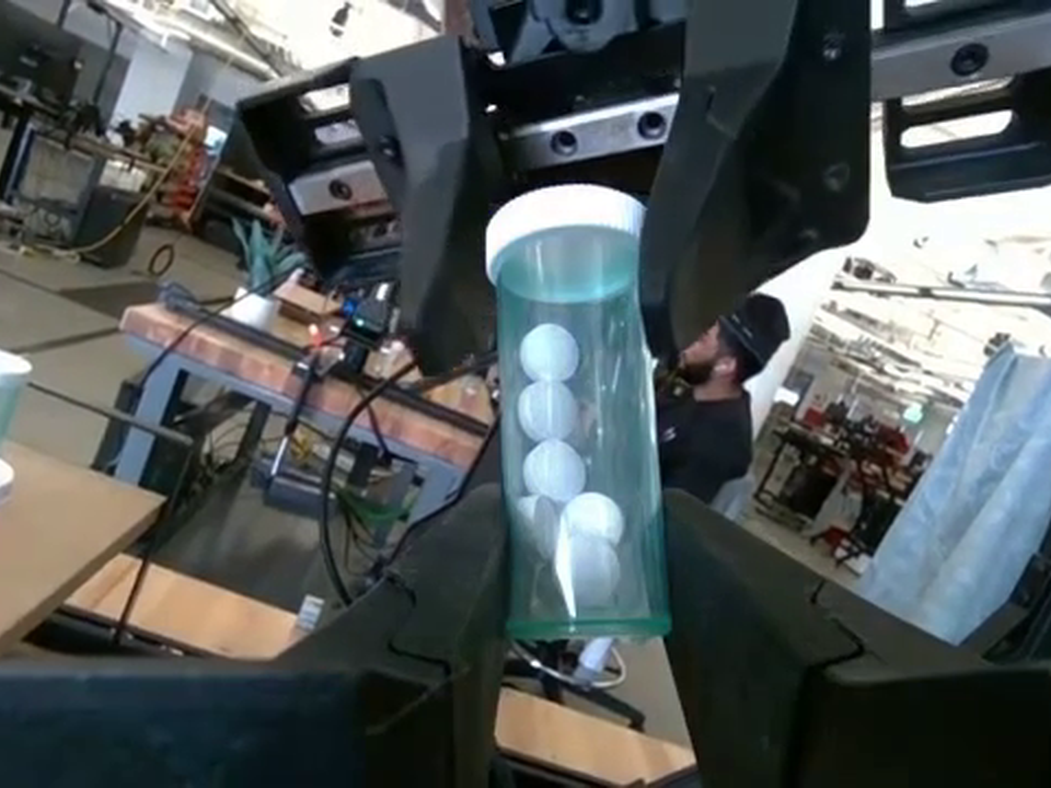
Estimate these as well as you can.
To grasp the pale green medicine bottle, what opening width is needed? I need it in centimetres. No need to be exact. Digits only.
2
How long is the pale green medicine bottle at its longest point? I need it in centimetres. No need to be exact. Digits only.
6
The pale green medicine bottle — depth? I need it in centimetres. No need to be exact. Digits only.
10
